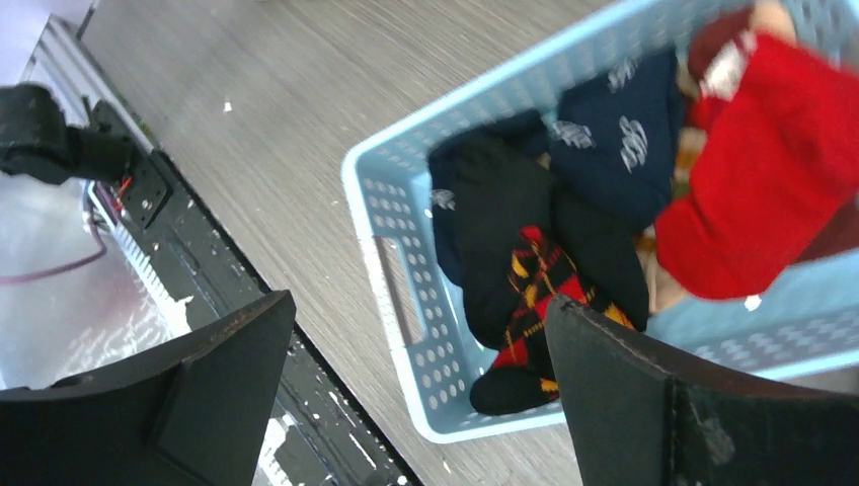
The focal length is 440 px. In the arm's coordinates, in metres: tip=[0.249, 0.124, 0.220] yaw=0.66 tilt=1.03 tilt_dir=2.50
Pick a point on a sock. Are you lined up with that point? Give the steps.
Sock: at (774, 182)
Going straight down, the gripper lands at: (517, 297)
Error right in the picture ≈ 0.145 m
Error up in the picture ≈ 0.062 m
Picture right, in the arm's axes = (cos(yaw), sin(yaw)) = (cos(0.66), sin(0.66)) = (0.790, 0.613)
Picture up, in the arm's axes = (-sin(yaw), cos(yaw)) = (-0.613, 0.790)
Move = error right × picture right + error up × picture up = 0.145 × (0.790, 0.613) + 0.062 × (-0.613, 0.790) = (0.077, 0.138) m
Goal = tip + move = (0.249, 0.124) + (0.077, 0.138) = (0.326, 0.262) m
Distance to move = √(0.077² + 0.138²) = 0.158 m
Lined up (within 0.02 m)? 0.158 ≥ 0.02, so no
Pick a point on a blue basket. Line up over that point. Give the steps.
Blue basket: at (782, 341)
Going straight down, the gripper lands at: (517, 297)
Error right in the picture ≈ 0.146 m
Error up in the picture ≈ -0.024 m
Picture right, in the arm's axes = (cos(yaw), sin(yaw)) = (cos(0.66), sin(0.66)) = (0.790, 0.613)
Picture up, in the arm's axes = (-sin(yaw), cos(yaw)) = (-0.613, 0.790)
Move = error right × picture right + error up × picture up = 0.146 × (0.790, 0.613) + (-0.024) × (-0.613, 0.790) = (0.130, 0.071) m
Goal = tip + move = (0.249, 0.124) + (0.130, 0.071) = (0.379, 0.195) m
Distance to move = √(0.130² + 0.071²) = 0.148 m
Already lined up (within 0.02 m)? 0.148 ≥ 0.02, so no
